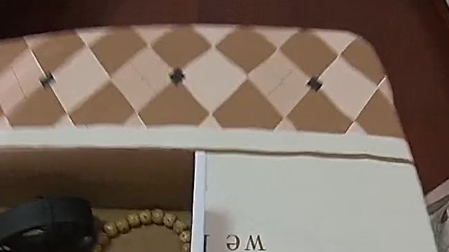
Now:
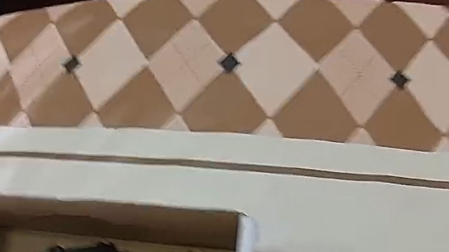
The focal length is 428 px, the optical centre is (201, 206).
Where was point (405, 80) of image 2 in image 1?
[319, 84]
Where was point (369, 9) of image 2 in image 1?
[289, 35]
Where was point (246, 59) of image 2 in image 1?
[190, 73]
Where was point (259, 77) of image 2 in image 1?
[201, 86]
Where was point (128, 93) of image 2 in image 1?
[95, 100]
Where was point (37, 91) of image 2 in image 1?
[17, 100]
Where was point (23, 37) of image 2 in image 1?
[3, 60]
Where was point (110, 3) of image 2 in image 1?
[78, 34]
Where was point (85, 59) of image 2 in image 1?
[58, 75]
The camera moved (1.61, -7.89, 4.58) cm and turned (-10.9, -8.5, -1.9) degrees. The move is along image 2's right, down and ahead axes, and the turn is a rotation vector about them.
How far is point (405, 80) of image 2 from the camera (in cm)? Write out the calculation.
In image 1: (319, 84)
Lens distortion: too large to triangulate
Estimated depth ≈ 26.5 cm
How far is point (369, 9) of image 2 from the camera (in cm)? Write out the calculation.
In image 1: (289, 35)
Lens distortion: too large to triangulate
Estimated depth ≈ 28.5 cm
